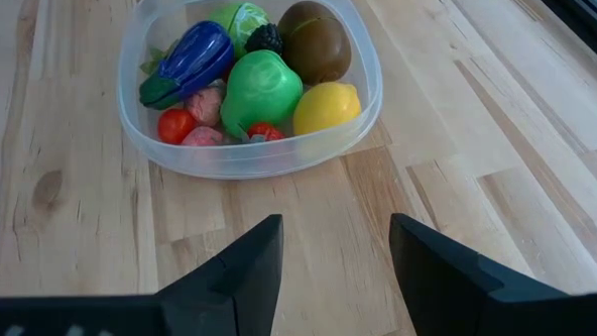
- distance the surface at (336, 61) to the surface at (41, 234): 221 millimetres
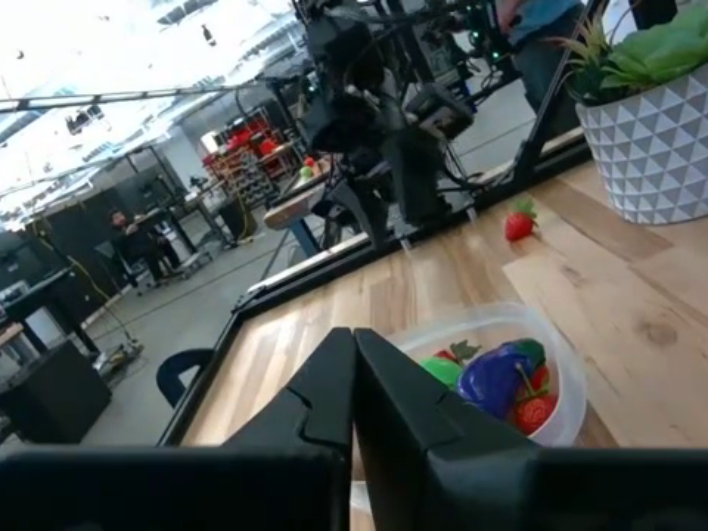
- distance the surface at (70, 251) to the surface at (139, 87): 2020 millimetres
